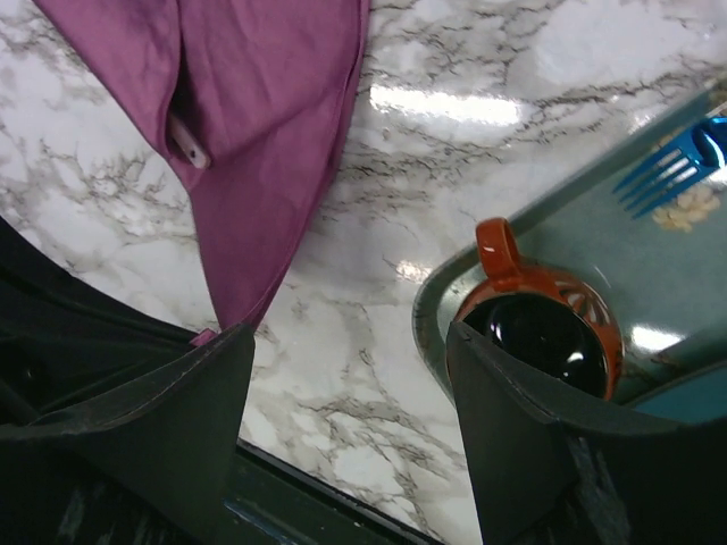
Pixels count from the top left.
3D dist pixel <628, 284> to pixel <646, 508>	0.208 m
3D dist pixel <394, 55> to pixel <348, 256>	0.128 m
3D dist pixel <431, 115> to pixel <500, 27>	0.056 m
greater camera distance (pixel <394, 55>, pixel <348, 256>)	Pixel <348, 256>
depth diff pixel <500, 27> - pixel <646, 508>	0.184 m
camera depth of pixel <431, 115>	0.260 m
